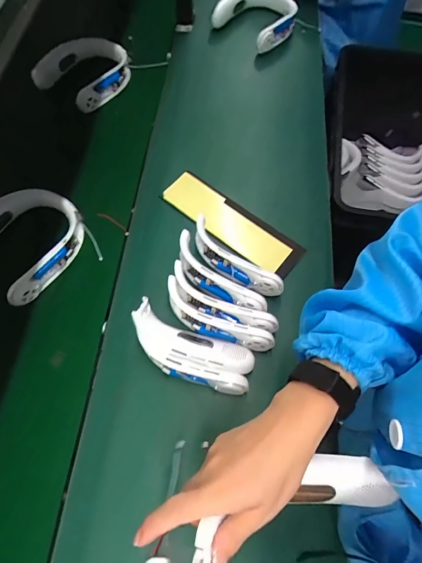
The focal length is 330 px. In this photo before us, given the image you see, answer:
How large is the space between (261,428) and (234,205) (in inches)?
19.07

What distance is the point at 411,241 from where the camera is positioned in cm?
29.8

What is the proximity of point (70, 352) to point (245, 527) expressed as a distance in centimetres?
47.4

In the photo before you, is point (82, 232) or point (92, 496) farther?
point (82, 232)

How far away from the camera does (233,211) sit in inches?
26.25

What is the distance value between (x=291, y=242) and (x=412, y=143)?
0.98 m

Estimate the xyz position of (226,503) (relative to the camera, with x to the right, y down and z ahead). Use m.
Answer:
(0.011, 0.163, 0.242)

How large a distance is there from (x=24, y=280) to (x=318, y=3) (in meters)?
1.24

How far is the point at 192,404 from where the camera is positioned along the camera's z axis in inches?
19.23

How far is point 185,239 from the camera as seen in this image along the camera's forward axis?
0.59m

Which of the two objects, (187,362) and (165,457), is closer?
(165,457)

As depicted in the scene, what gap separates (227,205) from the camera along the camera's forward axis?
0.67 metres

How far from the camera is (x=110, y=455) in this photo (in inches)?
16.94

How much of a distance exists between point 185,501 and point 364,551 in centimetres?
25.5

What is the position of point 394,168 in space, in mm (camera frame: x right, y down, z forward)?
(640, -394, 1147)

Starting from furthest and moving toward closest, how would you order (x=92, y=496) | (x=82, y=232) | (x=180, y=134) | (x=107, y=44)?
(x=180, y=134), (x=107, y=44), (x=82, y=232), (x=92, y=496)

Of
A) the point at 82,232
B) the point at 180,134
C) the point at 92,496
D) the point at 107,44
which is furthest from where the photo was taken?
the point at 180,134

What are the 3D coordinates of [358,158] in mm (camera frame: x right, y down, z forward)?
(550, -460, 1227)

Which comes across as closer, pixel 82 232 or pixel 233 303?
pixel 233 303

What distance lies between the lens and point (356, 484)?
289mm

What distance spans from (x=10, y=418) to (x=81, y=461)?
207 mm

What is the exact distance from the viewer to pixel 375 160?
3.839 ft

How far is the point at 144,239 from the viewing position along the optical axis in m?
0.64
